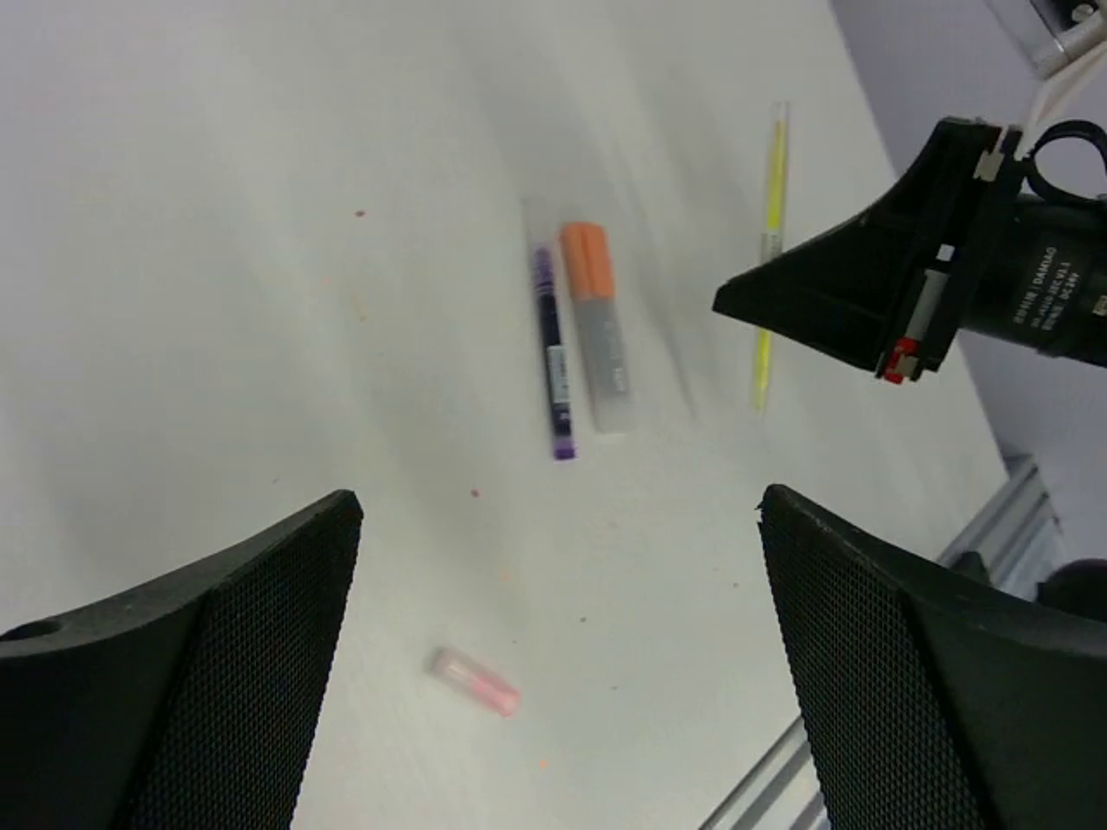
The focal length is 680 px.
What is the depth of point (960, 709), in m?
0.073
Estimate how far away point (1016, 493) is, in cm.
66.3
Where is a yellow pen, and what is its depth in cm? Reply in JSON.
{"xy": [779, 154], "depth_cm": 53.4}
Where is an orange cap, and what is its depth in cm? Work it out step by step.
Position in the image: (582, 237)
Endpoints: (580, 222), (595, 295)
Span in the image = √((595 − 580)² + (295 − 222)²) = 75 px
Real span ≈ 4.2 cm
Distance from the camera = focal length × real span / span in the image = 680 × 4.2 / 75 = 38.1 cm
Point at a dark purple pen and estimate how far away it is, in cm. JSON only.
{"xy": [540, 229], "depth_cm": 36.8}
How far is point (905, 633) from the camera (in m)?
0.085
